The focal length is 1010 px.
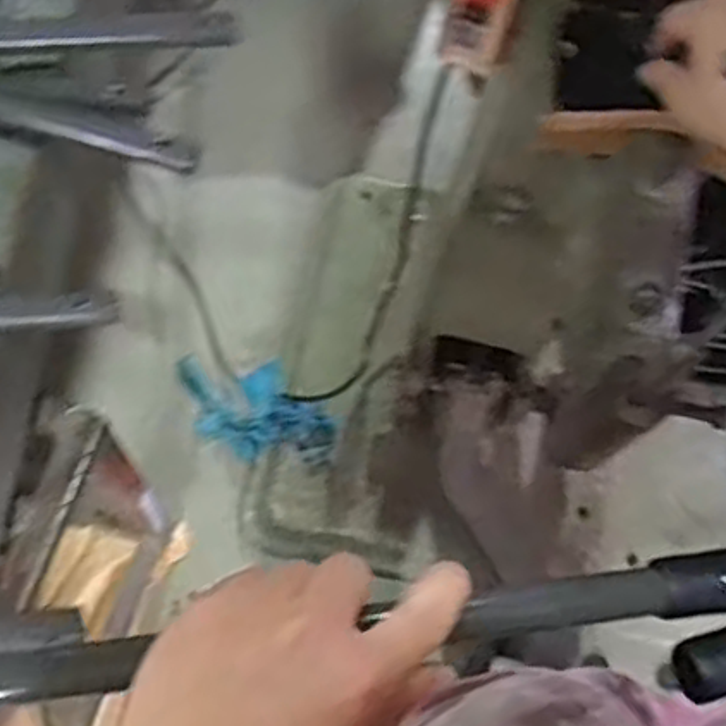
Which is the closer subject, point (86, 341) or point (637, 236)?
point (637, 236)

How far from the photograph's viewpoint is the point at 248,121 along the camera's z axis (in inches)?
66.16

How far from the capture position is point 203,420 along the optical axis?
1.427 metres

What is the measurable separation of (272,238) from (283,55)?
341mm

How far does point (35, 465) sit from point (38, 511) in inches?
1.28

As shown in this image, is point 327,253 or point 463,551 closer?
point 463,551

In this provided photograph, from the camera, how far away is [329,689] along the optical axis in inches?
12.84

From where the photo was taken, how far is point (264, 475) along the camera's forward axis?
4.444 feet

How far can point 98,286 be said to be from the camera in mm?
1388

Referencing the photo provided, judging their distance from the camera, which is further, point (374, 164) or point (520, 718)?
point (374, 164)

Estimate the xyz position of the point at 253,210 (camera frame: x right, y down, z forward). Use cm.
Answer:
(-16.8, -23.4, 154.0)

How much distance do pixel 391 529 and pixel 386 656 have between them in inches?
38.79

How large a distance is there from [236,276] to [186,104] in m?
0.289

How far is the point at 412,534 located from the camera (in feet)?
4.318

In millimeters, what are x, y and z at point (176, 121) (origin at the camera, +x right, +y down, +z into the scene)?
(-291, -377, 1559)

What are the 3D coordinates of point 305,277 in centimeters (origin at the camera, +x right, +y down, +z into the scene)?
(-8.6, -12.7, 150.2)

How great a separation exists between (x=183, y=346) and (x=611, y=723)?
3.652 feet

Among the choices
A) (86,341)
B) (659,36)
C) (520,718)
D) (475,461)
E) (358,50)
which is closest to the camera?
(520,718)

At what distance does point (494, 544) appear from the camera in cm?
126.6

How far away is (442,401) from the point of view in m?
1.272

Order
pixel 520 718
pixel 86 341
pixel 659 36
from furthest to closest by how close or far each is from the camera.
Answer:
pixel 86 341 > pixel 659 36 > pixel 520 718

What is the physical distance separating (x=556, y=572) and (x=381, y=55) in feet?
2.914

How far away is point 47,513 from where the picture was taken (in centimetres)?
69.8
